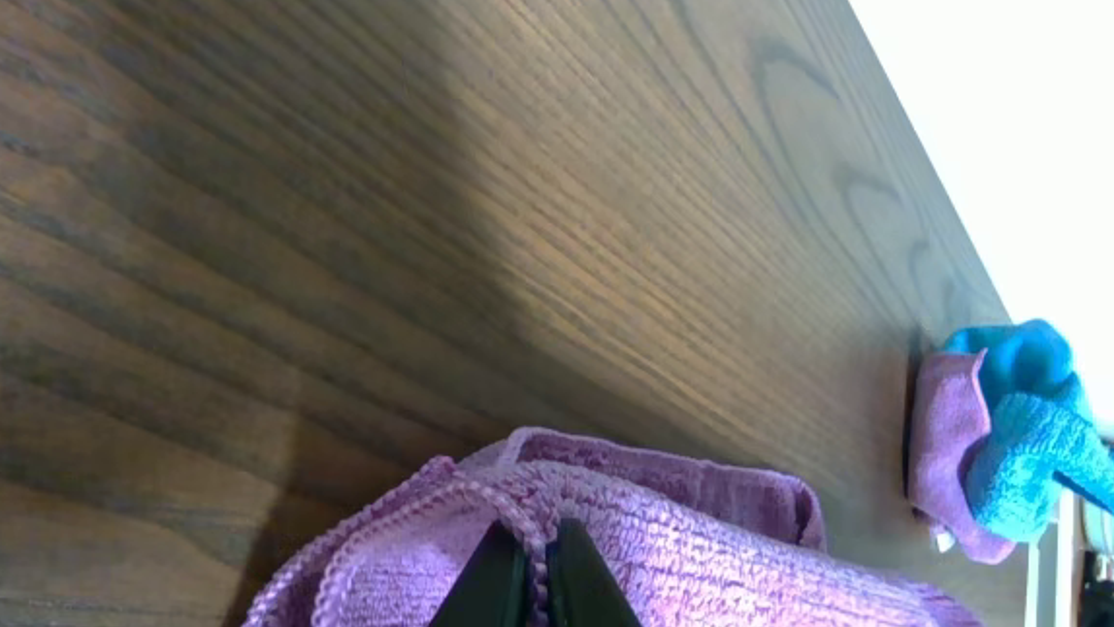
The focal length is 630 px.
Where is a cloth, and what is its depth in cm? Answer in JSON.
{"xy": [950, 424], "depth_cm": 40.4}
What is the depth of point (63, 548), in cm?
11.0
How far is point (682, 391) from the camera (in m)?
0.242
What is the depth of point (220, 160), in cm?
12.8
